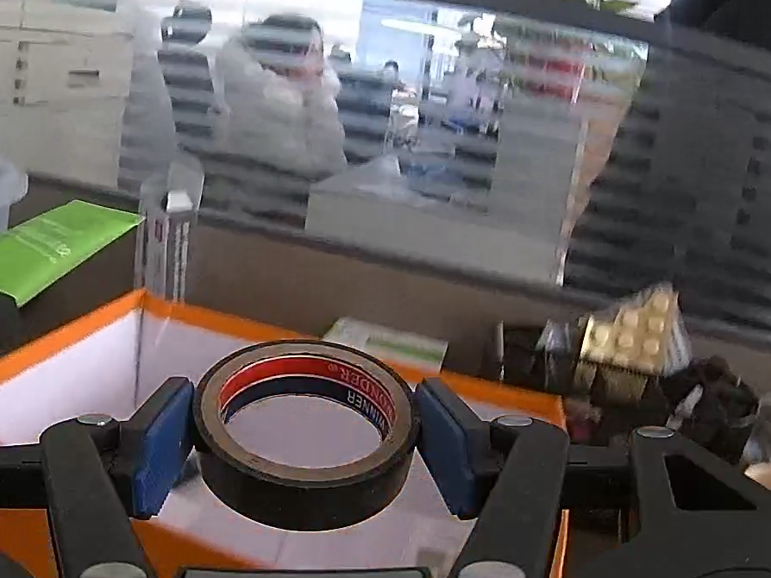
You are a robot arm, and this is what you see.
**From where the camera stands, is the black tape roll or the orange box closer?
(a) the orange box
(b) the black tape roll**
(b) the black tape roll

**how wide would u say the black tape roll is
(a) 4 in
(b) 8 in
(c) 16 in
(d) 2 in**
(d) 2 in

